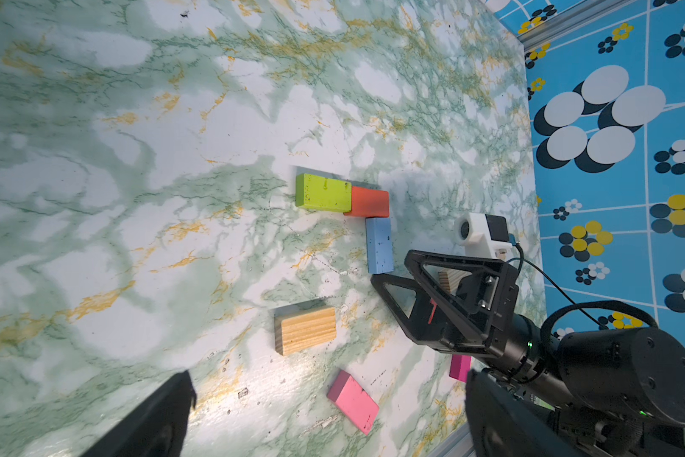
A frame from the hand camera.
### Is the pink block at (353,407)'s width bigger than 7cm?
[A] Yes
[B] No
B

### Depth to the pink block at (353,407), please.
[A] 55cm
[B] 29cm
B

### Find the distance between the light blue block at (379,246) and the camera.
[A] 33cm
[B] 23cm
A

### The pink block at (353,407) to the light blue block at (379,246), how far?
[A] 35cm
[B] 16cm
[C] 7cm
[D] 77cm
B

